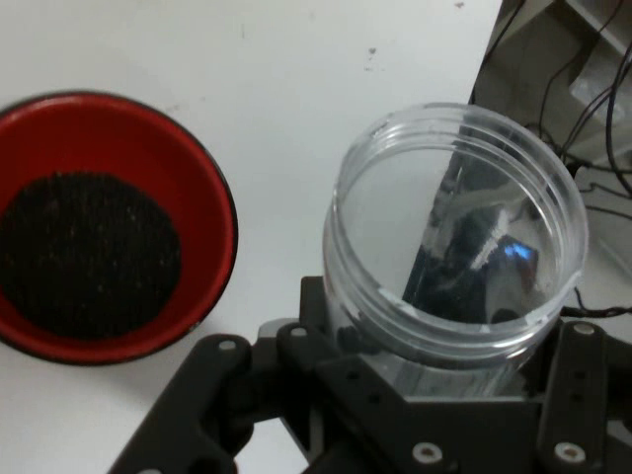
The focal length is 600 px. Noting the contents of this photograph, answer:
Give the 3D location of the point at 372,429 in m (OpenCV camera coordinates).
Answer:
(0.009, 0.032, 0.099)

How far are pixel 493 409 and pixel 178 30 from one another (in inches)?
15.89

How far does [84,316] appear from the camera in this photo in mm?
340

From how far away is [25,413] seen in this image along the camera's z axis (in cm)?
34.0

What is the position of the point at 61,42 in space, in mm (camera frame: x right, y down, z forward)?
(-171, -130, 405)

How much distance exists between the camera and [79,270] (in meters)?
0.35

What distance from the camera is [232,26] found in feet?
1.53

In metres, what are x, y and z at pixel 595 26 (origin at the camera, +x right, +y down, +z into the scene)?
(0.554, -0.418, 1.196)

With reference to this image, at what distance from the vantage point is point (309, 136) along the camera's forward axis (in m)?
0.47

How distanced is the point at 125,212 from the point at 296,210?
129 mm

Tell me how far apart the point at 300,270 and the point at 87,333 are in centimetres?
15.8

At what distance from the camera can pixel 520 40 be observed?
1.42 m

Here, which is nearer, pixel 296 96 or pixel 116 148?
pixel 116 148

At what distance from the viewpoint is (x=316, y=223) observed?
1.496 feet

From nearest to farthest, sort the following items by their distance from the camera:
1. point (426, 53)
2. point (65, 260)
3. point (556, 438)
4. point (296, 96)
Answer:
point (556, 438) < point (65, 260) < point (296, 96) < point (426, 53)

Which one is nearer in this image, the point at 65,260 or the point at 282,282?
the point at 65,260

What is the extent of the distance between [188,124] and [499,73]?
1.11 metres

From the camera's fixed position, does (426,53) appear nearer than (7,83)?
No

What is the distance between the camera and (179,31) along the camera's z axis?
0.45m

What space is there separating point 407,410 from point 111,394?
30.1cm

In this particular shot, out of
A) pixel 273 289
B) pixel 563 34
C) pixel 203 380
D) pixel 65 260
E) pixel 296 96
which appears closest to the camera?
pixel 203 380

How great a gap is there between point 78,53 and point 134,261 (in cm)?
15.4

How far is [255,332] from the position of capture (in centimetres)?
41.3
